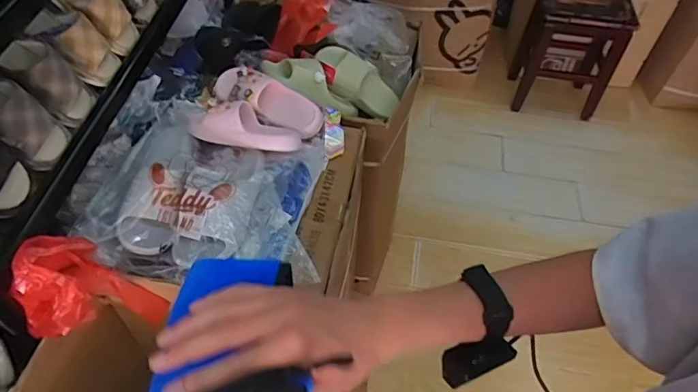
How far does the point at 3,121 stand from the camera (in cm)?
78.9

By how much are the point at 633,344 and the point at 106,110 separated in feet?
3.137

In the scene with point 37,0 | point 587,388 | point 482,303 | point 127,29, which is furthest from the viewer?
point 127,29

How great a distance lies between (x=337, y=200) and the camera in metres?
1.047

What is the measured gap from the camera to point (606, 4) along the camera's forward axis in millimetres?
2058

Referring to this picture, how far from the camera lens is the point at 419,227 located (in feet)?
6.362

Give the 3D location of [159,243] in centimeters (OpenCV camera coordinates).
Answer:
(-31.3, 7.8, 86.5)

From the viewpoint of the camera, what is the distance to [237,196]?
2.858 feet

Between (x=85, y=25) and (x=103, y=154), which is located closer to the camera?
(x=85, y=25)

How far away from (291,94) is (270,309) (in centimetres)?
71.2

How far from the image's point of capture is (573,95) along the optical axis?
2.538 m

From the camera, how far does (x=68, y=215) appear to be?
3.508 feet

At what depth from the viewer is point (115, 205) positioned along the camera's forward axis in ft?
3.092

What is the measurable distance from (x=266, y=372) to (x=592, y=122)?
92.07 inches

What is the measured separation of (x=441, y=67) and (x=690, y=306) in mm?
2104

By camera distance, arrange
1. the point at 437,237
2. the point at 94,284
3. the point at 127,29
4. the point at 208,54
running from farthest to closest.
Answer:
the point at 437,237 → the point at 208,54 → the point at 127,29 → the point at 94,284

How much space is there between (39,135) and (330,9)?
2.404 feet

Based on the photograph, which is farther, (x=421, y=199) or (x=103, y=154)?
(x=421, y=199)

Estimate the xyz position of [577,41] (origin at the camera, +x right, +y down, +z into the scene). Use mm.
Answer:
(968, -658, 2221)

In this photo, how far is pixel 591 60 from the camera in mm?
2307

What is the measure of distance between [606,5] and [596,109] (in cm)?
49.3

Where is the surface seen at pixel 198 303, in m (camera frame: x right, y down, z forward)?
(-0.119, 0.085, 0.411)
